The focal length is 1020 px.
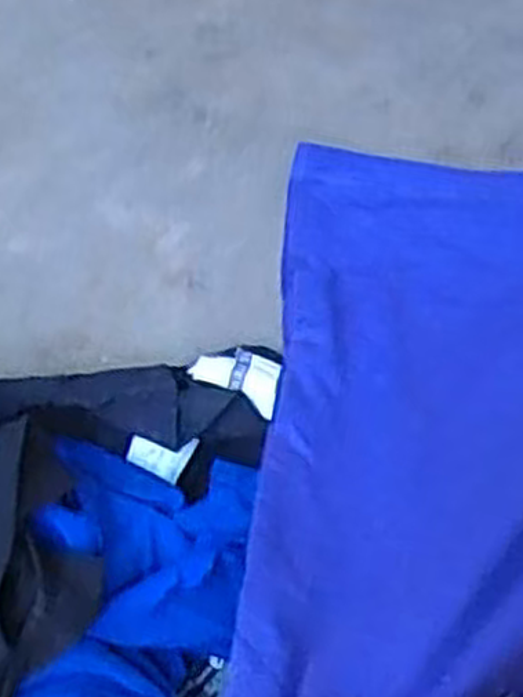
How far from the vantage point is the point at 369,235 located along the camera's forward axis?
1.871 feet

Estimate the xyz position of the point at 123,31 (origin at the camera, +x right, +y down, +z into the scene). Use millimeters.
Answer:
(-88, -203, 634)

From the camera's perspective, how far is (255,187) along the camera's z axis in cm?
59.3

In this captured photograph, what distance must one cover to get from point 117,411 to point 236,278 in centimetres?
12.3

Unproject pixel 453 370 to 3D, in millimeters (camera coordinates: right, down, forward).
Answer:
(94, 10, 513)

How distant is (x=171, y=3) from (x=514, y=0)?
0.22m

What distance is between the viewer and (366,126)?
615mm

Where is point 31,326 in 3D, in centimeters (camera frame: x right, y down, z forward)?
(-12.1, -1.2, 53.4)

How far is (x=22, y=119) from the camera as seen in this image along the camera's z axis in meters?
0.60

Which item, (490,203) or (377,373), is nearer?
(377,373)

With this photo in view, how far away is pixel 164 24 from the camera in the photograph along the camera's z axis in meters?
0.64

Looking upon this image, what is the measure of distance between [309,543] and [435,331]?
167 millimetres

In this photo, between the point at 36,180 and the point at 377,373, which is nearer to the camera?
the point at 377,373

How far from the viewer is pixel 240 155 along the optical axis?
1.973 ft

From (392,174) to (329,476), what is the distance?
21.2 centimetres

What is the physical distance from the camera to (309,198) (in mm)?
573

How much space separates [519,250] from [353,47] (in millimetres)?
176

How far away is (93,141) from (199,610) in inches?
11.38

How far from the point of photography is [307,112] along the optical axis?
614mm

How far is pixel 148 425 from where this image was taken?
0.48m
